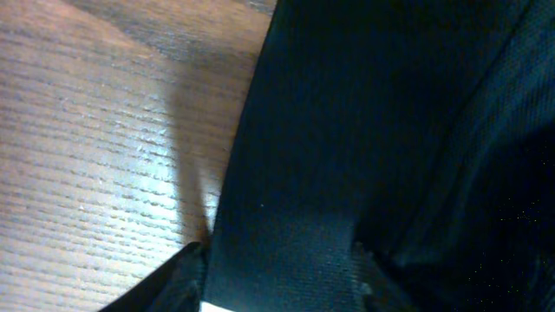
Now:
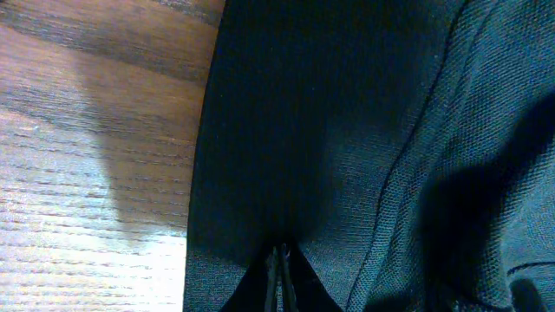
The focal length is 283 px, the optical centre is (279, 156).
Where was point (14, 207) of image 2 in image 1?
[119, 130]
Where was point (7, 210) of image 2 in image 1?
[113, 132]
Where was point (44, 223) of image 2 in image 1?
[140, 149]
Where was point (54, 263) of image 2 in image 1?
[141, 190]
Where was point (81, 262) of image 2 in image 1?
[163, 193]
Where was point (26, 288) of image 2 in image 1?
[116, 211]
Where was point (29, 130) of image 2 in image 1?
[144, 58]
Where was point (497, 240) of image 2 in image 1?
out of view
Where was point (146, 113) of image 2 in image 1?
[242, 50]
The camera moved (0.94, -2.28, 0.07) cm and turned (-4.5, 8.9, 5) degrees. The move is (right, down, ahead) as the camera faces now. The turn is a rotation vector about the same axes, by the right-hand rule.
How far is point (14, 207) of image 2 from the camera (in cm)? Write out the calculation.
Match in image 1: (119, 130)
Lens distortion: small
Without the rotation = (119, 130) rotated by (4.5, -8.9, -5) degrees = (50, 121)
Shift in y = 121 - 207 = -86 px
Pixels from centre = 121 - 156 = -35 px
Depth = (focal length × move down - pixels from centre × move ahead) / shift = (283 × (-2.28) - (-35) × 0.07) / (-86) = (-645.24 - (-2.45)) / (-86) = -642.79 / (-86) = 7.5 cm
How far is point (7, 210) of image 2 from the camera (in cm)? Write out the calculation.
Match in image 1: (113, 132)
Lens distortion: small
Without the rotation = (113, 132) rotated by (4.5, -8.9, -5) degrees = (43, 124)
Shift in y = 124 - 210 = -86 px
Pixels from centre = 124 - 156 = -32 px
Depth = (focal length × move down - pixels from centre × move ahead) / shift = (283 × (-2.28) - (-32) × 0.07) / (-86) = (-645.24 - (-2.24)) / (-86) = -643 / (-86) = 7.5 cm
